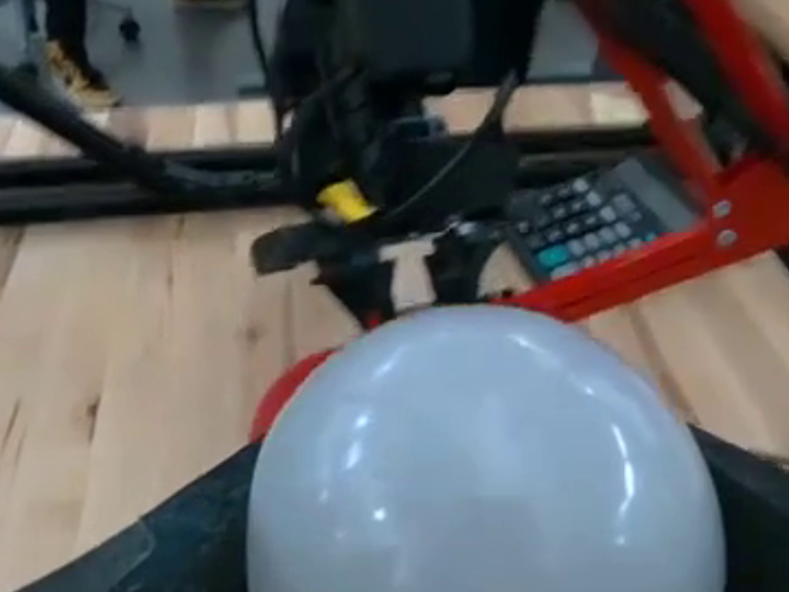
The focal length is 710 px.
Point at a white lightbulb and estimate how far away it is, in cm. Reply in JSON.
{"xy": [489, 553], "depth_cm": 7.2}
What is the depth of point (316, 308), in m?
0.54
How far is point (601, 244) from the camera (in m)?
0.57
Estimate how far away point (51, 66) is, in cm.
202.8
